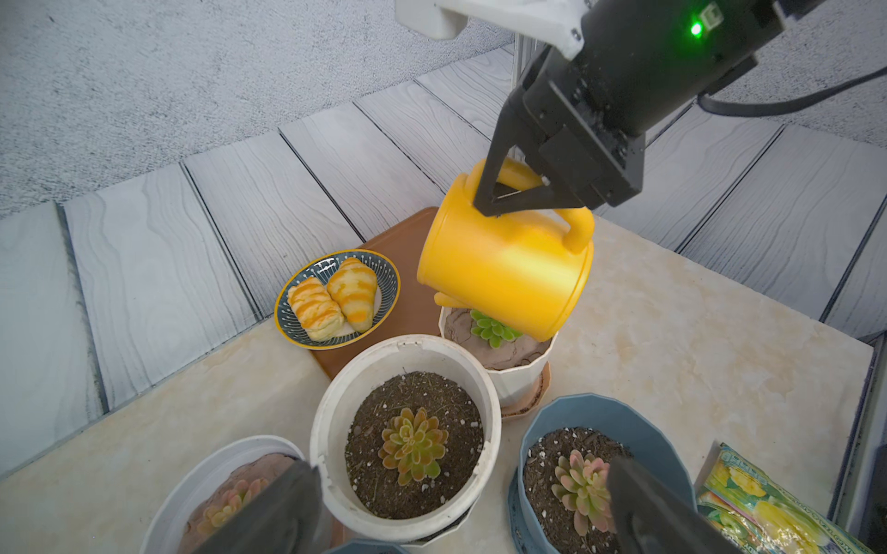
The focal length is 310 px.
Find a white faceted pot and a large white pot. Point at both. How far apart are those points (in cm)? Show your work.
White faceted pot: at (519, 379), depth ≈ 33.7 cm
Large white pot: at (325, 431), depth ≈ 26.9 cm
Gap in the image plane ≈ 18.4 cm
Depth gap = 33.7 − 26.9 = 6.8 cm
Straight-line distance = √(gap in the image plane² + depth gap²) = √(18.4² + 6.8²) = 19.6 cm
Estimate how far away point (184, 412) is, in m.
0.418
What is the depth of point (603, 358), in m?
0.448
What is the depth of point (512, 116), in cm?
16.2
